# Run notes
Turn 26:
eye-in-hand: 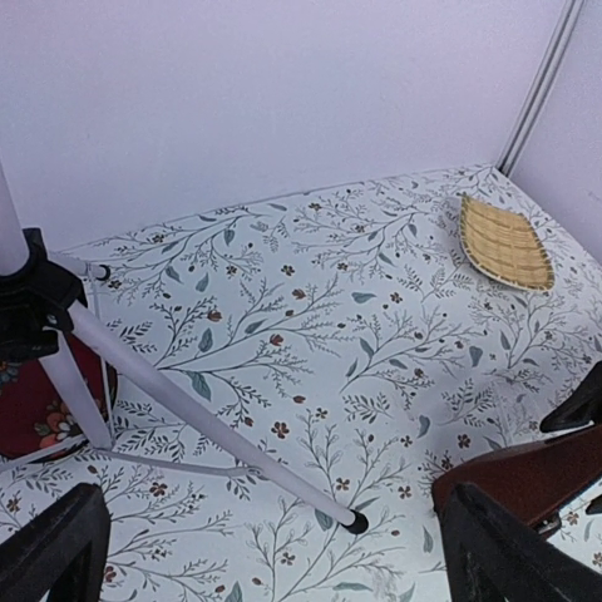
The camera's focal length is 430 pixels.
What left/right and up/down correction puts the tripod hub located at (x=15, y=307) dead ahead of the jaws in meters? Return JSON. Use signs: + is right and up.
{"right_m": -0.109, "up_m": 0.015}
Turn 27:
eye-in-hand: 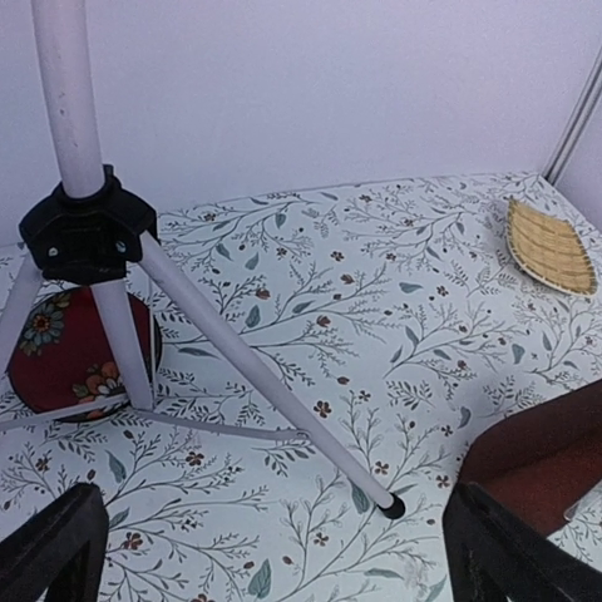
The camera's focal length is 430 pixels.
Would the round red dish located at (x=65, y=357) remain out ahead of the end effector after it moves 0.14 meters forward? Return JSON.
{"estimate": true}
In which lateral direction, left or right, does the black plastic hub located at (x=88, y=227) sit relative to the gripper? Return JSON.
{"estimate": "left"}
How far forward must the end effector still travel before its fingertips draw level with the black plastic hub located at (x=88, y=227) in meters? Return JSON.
{"estimate_m": 0.101}
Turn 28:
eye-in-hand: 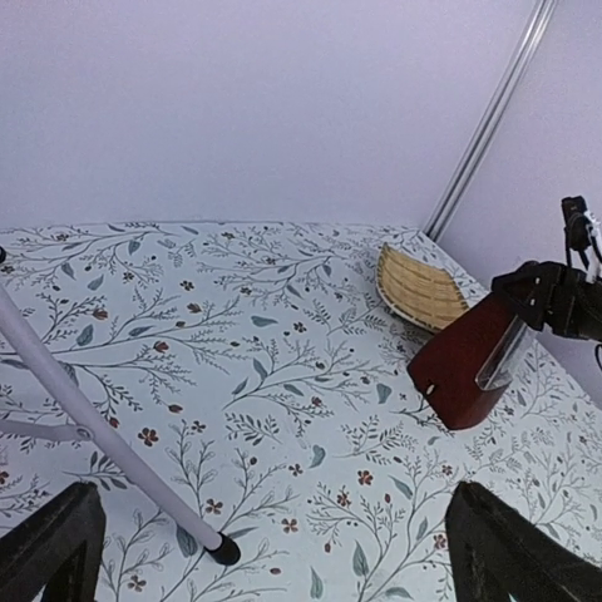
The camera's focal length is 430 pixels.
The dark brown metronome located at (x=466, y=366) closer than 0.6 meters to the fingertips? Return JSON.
{"estimate": true}
